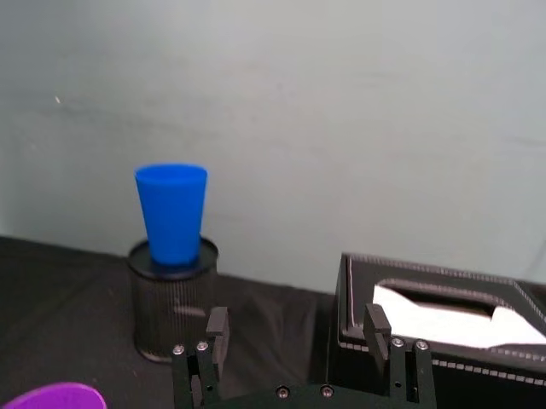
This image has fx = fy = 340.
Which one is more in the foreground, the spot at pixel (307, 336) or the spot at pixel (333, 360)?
spot at pixel (333, 360)
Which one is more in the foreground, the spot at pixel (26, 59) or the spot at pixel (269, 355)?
spot at pixel (269, 355)
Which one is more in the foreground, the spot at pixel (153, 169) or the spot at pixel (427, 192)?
spot at pixel (153, 169)
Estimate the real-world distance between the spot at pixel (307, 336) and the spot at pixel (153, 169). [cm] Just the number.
24.0
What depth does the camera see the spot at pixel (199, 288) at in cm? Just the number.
30.7
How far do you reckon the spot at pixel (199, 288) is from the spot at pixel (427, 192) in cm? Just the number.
54.4
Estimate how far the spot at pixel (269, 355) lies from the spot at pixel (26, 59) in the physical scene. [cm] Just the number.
80.1
